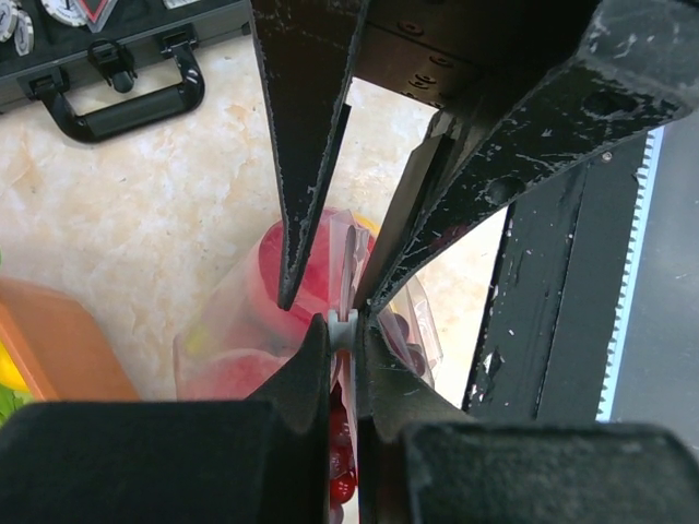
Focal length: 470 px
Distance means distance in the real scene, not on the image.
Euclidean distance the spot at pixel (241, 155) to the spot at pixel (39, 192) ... 19.2 centimetres
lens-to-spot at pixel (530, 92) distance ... 7.6 centimetres
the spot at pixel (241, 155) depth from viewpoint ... 45.2 centimetres
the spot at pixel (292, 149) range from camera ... 10.7 centimetres
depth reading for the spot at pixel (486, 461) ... 3.2 centimetres
